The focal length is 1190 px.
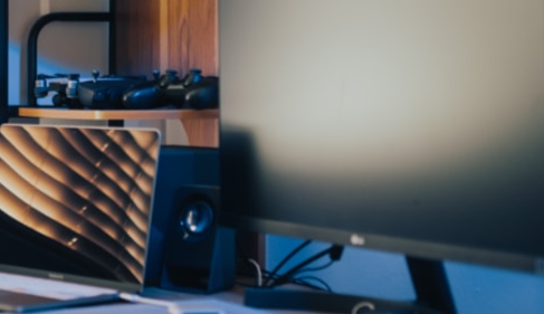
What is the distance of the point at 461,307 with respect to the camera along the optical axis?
1917mm

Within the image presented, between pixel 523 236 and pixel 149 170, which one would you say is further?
pixel 149 170

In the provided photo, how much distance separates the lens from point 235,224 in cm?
195

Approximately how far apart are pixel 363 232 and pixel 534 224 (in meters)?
0.32

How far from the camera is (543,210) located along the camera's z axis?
142 cm

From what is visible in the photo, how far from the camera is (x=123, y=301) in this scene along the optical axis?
188 centimetres

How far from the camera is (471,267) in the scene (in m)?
1.89

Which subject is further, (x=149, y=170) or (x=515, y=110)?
(x=149, y=170)

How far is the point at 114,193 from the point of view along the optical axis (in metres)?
2.00

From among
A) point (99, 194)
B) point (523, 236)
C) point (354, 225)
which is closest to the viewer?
point (523, 236)

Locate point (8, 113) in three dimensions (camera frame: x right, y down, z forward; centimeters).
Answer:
(-60, -10, 269)

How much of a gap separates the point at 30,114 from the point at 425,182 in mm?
1145

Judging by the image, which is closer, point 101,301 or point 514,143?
point 514,143

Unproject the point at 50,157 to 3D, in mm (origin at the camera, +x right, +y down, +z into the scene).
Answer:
(-398, 0, 2128)

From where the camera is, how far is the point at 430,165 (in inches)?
62.4

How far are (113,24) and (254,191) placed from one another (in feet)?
3.38

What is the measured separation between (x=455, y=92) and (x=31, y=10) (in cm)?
151

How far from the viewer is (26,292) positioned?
192 cm

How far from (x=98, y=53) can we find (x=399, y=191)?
137cm

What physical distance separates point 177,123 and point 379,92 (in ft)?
3.26

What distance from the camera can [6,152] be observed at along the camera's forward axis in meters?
2.22

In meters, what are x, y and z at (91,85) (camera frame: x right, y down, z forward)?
(-0.35, -0.14, 2.30)

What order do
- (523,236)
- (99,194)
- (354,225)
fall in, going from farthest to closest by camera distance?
1. (99,194)
2. (354,225)
3. (523,236)
